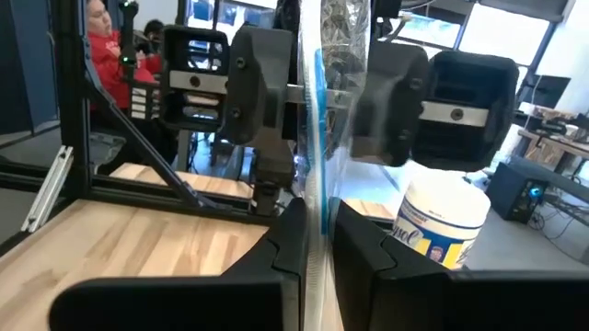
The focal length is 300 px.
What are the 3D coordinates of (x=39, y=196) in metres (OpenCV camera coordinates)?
(-0.422, 0.057, 0.493)

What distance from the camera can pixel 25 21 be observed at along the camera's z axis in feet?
8.42

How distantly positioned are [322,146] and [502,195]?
3.53 metres

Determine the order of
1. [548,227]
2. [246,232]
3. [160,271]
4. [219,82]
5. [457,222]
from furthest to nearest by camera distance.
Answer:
[548,227]
[246,232]
[160,271]
[457,222]
[219,82]

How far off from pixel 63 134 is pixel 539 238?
3396mm

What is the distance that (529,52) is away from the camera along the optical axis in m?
4.12

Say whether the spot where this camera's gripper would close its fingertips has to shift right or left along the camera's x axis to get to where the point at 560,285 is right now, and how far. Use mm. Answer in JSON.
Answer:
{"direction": "right", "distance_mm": 21}

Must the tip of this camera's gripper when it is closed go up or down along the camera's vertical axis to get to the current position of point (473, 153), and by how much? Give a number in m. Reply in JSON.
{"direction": "up", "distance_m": 0.023}

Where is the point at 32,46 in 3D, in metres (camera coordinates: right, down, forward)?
(-2.328, -1.034, 2.655)

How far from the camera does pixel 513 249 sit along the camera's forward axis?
7.612ft

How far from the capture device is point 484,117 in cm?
15.7

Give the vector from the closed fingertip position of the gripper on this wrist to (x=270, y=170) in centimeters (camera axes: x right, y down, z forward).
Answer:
(-5.3, -0.3, 44.9)

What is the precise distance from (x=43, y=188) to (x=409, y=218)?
0.59m

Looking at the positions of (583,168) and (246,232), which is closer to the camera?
(246,232)

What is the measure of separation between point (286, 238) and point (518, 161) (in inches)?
150.00

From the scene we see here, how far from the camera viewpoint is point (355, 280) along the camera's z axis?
72 mm

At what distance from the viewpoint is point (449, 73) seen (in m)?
0.15

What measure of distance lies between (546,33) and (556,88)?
139.1 centimetres

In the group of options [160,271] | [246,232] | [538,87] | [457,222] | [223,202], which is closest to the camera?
[457,222]

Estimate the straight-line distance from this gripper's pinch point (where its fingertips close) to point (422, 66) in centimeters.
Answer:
8.9

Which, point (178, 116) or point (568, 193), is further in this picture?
point (568, 193)

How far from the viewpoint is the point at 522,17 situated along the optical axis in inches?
156.51

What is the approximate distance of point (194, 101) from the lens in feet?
0.58

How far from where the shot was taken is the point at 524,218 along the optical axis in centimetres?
284.5

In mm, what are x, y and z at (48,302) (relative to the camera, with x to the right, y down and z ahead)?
(-301, 172, 365)

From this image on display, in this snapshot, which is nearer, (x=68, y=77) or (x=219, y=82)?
(x=219, y=82)

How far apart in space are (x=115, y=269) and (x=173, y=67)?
1.264 feet
